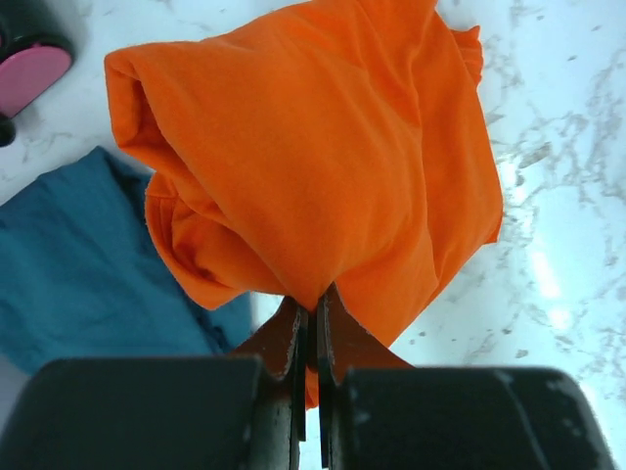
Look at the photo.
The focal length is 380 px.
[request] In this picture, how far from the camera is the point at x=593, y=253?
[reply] 30.3 centimetres
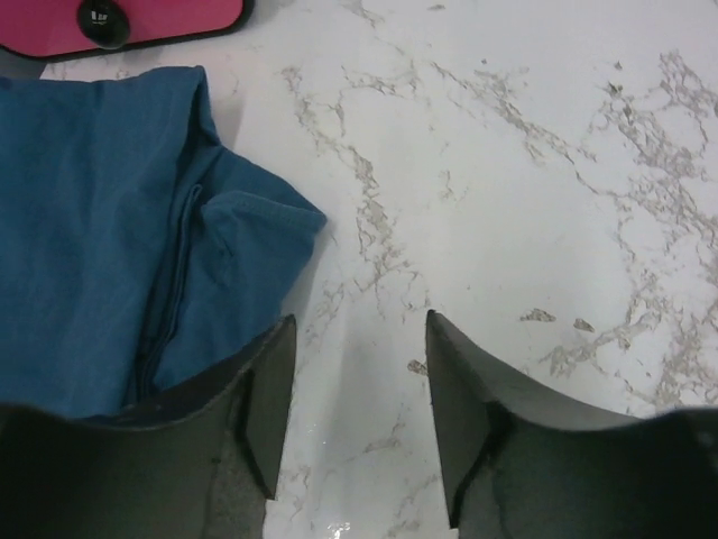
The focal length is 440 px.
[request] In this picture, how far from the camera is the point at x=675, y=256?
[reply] 21.3 centimetres
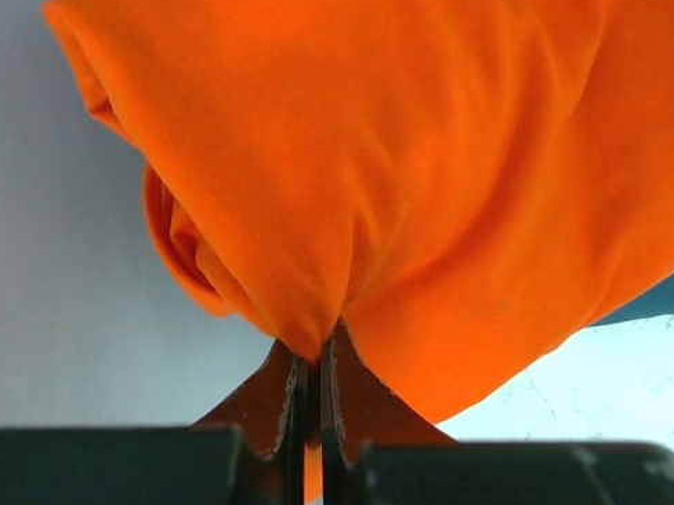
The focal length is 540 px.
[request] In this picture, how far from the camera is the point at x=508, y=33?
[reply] 15.9 centimetres
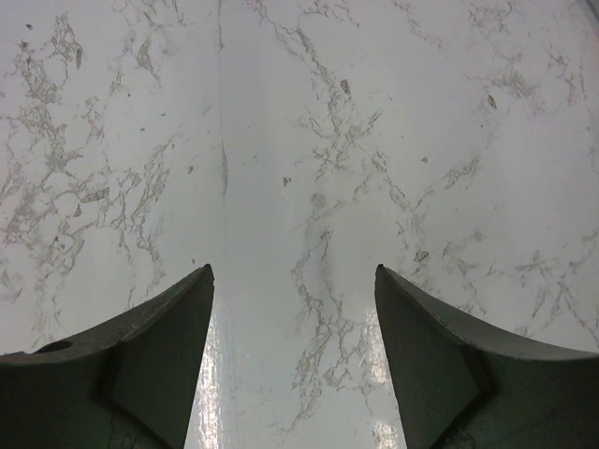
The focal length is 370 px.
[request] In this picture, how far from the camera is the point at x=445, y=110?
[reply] 31.8 centimetres
